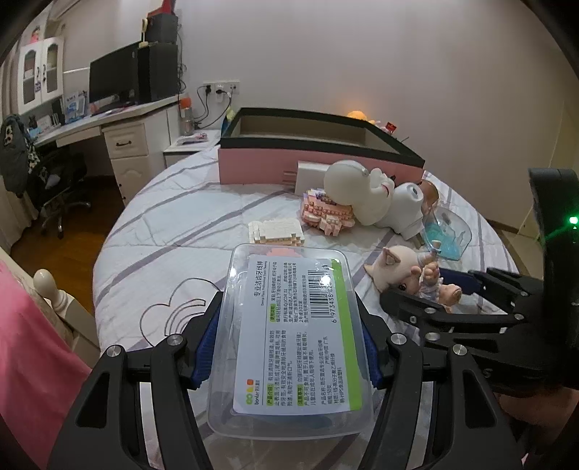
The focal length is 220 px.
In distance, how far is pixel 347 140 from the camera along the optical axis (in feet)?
1.473

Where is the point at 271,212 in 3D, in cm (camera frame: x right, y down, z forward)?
(-1.3, -2.6, 22.4)

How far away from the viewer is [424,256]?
0.469ft

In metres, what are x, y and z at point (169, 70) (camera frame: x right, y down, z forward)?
(-0.687, -1.000, 0.915)

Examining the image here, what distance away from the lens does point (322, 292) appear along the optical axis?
3.70 inches

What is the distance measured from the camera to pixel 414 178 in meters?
0.276

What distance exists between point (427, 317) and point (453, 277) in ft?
0.253

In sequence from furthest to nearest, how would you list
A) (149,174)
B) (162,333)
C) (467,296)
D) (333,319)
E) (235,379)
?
(149,174) > (467,296) > (162,333) > (333,319) > (235,379)

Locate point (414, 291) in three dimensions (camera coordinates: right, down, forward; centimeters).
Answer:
(9.3, 3.9, 13.7)

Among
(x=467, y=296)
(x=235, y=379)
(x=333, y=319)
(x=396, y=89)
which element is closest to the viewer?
(x=235, y=379)

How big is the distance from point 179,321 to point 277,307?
7.8 cm

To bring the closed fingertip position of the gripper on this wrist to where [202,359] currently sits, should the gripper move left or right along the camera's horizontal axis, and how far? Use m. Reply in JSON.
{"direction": "left", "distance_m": 0.029}

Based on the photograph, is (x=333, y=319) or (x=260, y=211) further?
(x=260, y=211)

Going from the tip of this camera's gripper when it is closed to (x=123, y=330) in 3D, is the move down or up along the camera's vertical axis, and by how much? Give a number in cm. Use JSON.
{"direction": "down", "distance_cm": 2.8}

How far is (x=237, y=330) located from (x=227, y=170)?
8.45 inches

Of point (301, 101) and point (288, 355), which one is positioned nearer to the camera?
point (288, 355)

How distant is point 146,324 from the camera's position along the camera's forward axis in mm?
118

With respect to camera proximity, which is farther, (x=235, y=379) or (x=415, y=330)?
(x=415, y=330)

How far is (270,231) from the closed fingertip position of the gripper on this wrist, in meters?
0.055

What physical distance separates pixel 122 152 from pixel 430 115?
77.88 inches

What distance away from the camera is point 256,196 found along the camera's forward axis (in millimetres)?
244

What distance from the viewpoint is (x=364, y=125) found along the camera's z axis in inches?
17.01

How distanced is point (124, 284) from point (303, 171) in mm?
207

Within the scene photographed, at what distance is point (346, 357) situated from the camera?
0.238 ft

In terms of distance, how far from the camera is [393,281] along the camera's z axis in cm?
14.6

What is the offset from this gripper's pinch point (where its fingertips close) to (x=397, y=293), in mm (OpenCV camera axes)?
(77, 3, 3)

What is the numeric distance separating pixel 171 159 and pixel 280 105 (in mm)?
748
